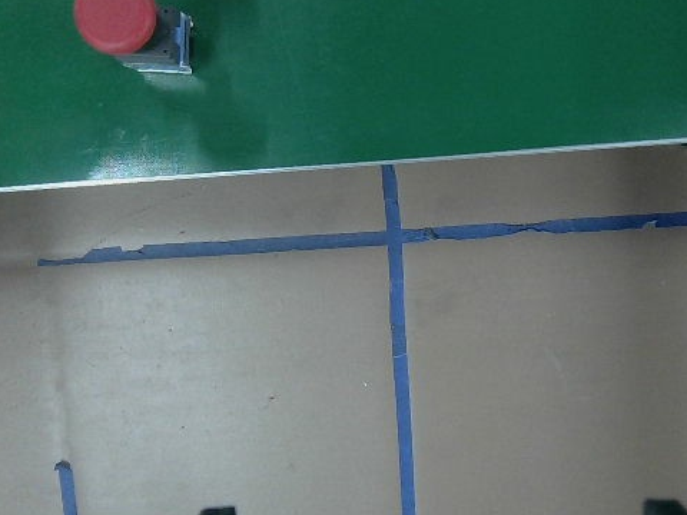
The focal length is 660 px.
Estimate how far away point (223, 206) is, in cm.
45.8
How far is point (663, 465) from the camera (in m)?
0.479
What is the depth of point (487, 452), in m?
0.478
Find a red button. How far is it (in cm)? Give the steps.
Location: (115, 9)
Endpoints: (73, 12), (156, 12)
Size in pixels = 156 - 73 = 83 px
Real size ≈ 3.9 cm
Depth = focal length × real size / size in pixels = 660 × 3.9 / 83 = 31.0 cm
